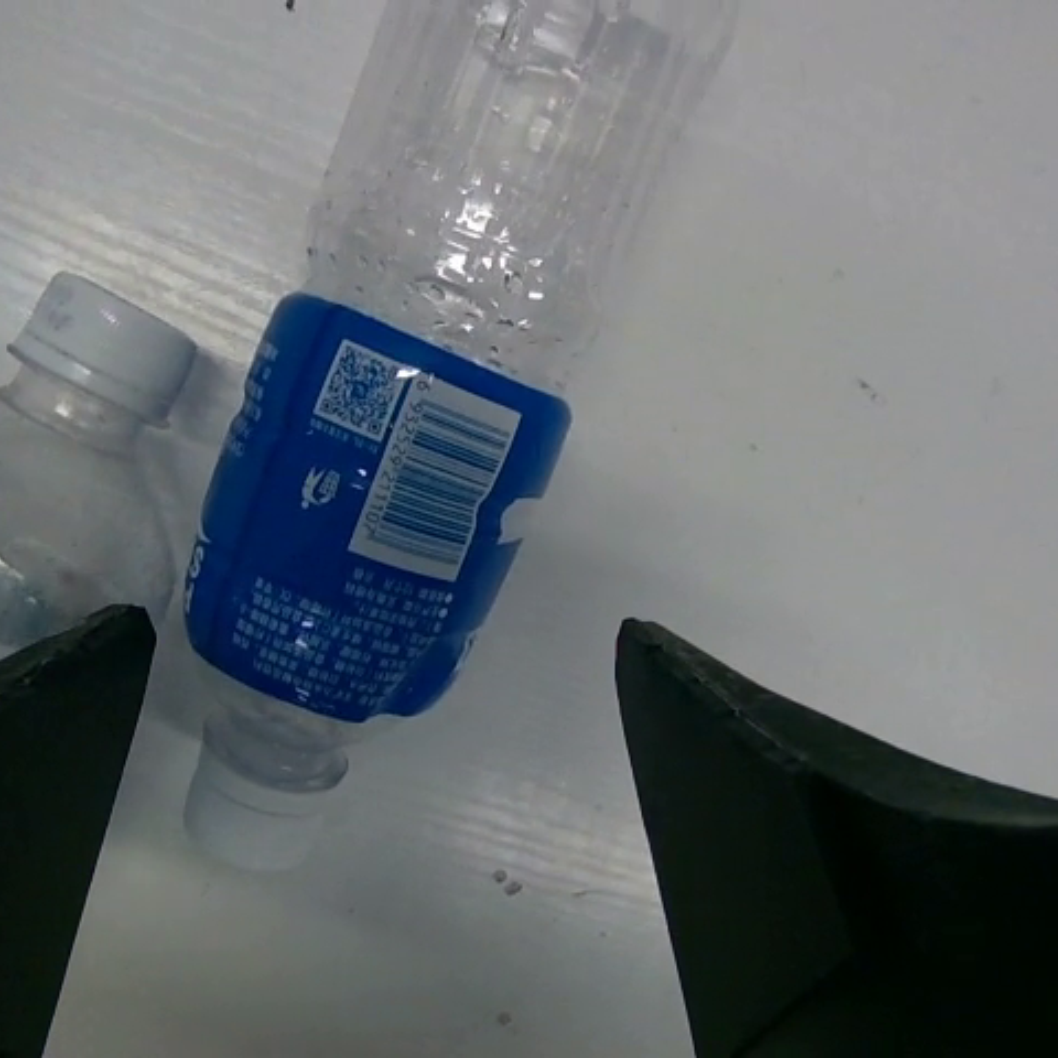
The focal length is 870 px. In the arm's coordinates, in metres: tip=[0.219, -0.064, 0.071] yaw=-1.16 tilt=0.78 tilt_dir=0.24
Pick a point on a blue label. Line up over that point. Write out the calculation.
Blue label: pixel (384, 468)
Spot straight below the gripper: (374, 628)
Offset right in the picture ≈ 0.001 m
Offset up in the picture ≈ 0.029 m
Picture right, in the arm's axes = (cos(yaw), sin(yaw)) = (cos(-1.16), sin(-1.16)) = (0.399, -0.917)
Picture up, in the arm's axes = (-sin(yaw), cos(yaw)) = (0.917, 0.399)
Move = offset right × picture right + offset up × picture up = 0.001 × (0.399, -0.917) + 0.029 × (0.917, 0.399) = (0.027, 0.011) m
Goal = tip + move = (0.219, -0.064) + (0.027, 0.011) = (0.246, -0.053) m
Distance to move = √(0.027² + 0.011²) = 0.029 m
Lined up before the move (within 0.02 m)? 0.029 ≥ 0.02, so no
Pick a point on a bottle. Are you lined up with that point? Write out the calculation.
Bottle: pixel (400, 428)
Spot straight below the gripper: (374, 628)
Offset right in the picture ≈ 0.003 m
Offset up in the picture ≈ 0.036 m
Picture right, in the arm's axes = (cos(yaw), sin(yaw)) = (cos(-1.16), sin(-1.16)) = (0.399, -0.917)
Picture up, in the arm's axes = (-sin(yaw), cos(yaw)) = (0.917, 0.399)
Move = offset right × picture right + offset up × picture up = 0.003 × (0.399, -0.917) + 0.036 × (0.917, 0.399) = (0.034, 0.012) m
Goal = tip + move = (0.219, -0.064) + (0.034, 0.012) = (0.253, -0.052) m
Distance to move = √(0.034² + 0.012²) = 0.036 m
Lined up (within 0.02 m)? 0.036 ≥ 0.02, so no
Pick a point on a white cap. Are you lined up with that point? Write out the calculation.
White cap: pixel (87, 336)
Spot straight below the gripper: (374, 628)
Offset right in the picture ≈ -0.050 m
Offset up in the picture ≈ 0.051 m
Picture right, in the arm's axes = (cos(yaw), sin(yaw)) = (cos(-1.16), sin(-1.16)) = (0.399, -0.917)
Picture up, in the arm's axes = (-sin(yaw), cos(yaw)) = (0.917, 0.399)
Move = offset right × picture right + offset up × picture up = -0.050 × (0.399, -0.917) + 0.051 × (0.917, 0.399) = (0.027, 0.066) m
Goal = tip + move = (0.219, -0.064) + (0.027, 0.066) = (0.246, 0.002) m
Distance to move = √(0.027² + 0.066²) = 0.071 m
Lined up (within 0.02 m)? 0.071 ≥ 0.02, so no
